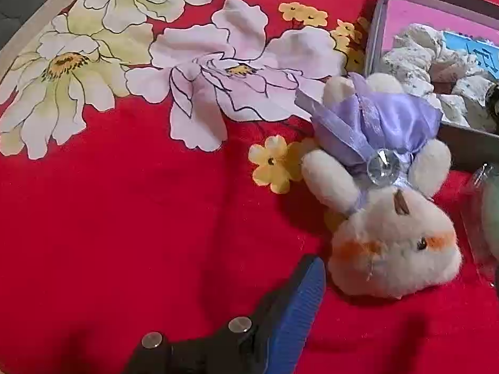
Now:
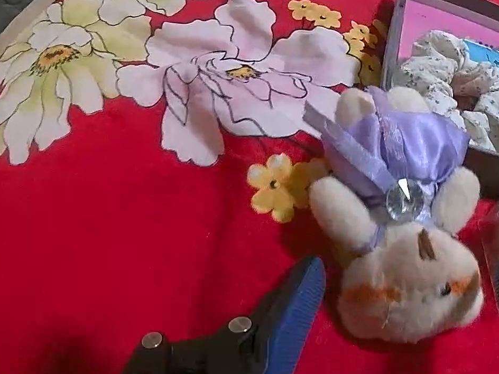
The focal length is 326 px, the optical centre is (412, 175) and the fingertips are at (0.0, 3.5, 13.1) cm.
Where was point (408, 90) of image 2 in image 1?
[386, 76]
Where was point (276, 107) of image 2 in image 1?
[272, 97]
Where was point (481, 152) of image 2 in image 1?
[455, 128]
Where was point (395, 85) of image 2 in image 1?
[375, 72]
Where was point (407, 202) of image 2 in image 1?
[385, 169]
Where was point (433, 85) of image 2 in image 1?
[411, 72]
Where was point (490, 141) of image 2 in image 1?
[465, 120]
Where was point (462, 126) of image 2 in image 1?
[438, 107]
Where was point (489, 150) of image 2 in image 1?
[463, 127]
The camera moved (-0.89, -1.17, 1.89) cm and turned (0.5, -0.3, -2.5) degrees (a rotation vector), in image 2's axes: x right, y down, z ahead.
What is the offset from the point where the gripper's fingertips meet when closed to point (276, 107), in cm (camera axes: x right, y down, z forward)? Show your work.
In image 1: (272, 97)
Lens distortion: too large to triangulate
Depth by eye ≈ 15.3 cm
Right of the camera ≈ -6.9 cm
Down from the camera ≈ -3.4 cm
Offset = (right, down, depth) − fingertips = (-6.9, -3.4, 15.3) − (0.0, 3.5, 13.1) = (-6.9, -6.9, 2.2) cm
Between the fingers? no
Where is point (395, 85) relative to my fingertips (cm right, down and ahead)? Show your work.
In image 1: (375, 72)
Lens distortion: too large to triangulate
Depth by eye ≈ 19.2 cm
Right of the camera = (x − centre x) × depth / focal length = (395 − 412) × 19.2 / 326 = -1.0 cm
Down from the camera = (y − centre y) × depth / focal length = (85 − 175) × 19.2 / 326 = -5.3 cm
Offset = (right, down, depth) − fingertips = (-1.0, -5.3, 19.2) − (0.0, 3.5, 13.1) = (-1.0, -8.8, 6.1) cm
Between the fingers? no
